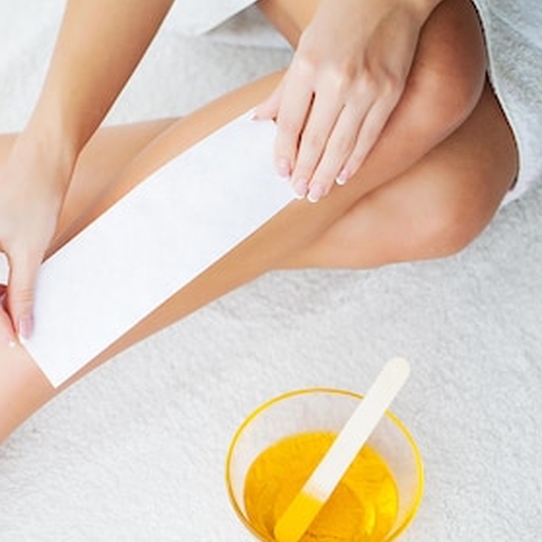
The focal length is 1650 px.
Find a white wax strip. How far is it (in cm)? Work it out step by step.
Pixel: (154, 245)
Edge pixels: (30, 354), (272, 138)
Size in pixels = √((272 - 30)² + (354 - 138)²) = 324 px
Actual size ≈ 21.0 cm
Distance = focal length × actual size / size in pixels = 1650 × 21.0 / 324 = 106.9 cm
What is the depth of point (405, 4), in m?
1.058
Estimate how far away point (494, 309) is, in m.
1.278
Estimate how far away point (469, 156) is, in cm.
117.0
